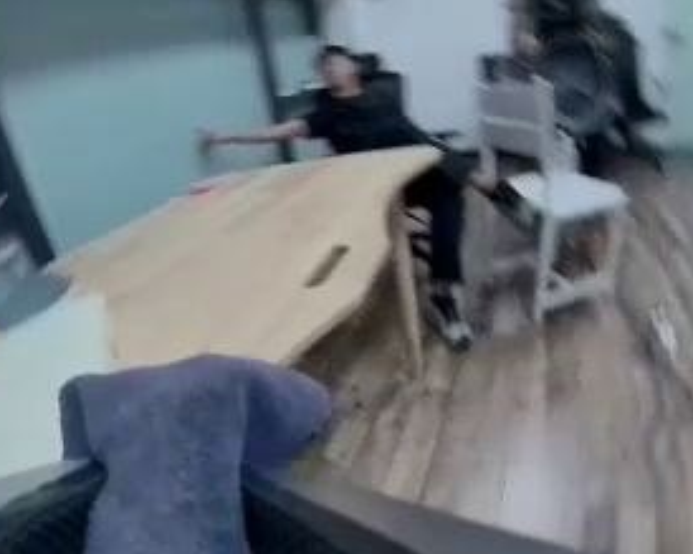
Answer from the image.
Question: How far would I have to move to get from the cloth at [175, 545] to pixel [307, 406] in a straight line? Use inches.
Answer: About 2.4 inches, straight-line.

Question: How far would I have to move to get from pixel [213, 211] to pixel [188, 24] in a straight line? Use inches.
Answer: About 55.1 inches, straight-line.

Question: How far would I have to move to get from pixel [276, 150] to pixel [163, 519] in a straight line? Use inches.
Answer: About 98.8 inches, straight-line.

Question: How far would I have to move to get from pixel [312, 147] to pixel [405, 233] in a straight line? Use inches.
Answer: About 72.5 inches, straight-line.

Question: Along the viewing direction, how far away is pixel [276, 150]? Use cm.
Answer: 240.0 centimeters.

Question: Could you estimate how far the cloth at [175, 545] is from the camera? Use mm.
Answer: I'd say 75 millimeters.

